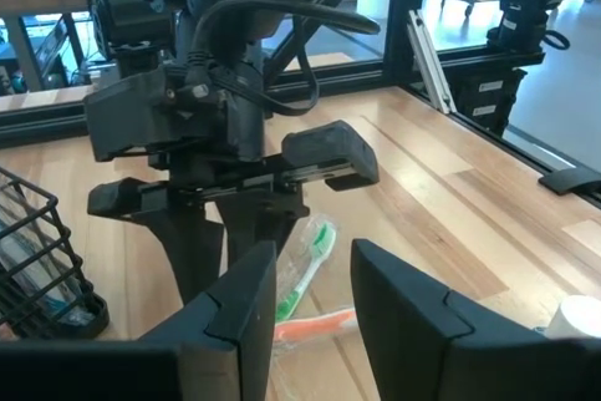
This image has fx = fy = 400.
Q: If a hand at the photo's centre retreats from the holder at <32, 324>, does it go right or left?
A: right
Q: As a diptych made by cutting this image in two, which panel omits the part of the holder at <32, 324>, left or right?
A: right
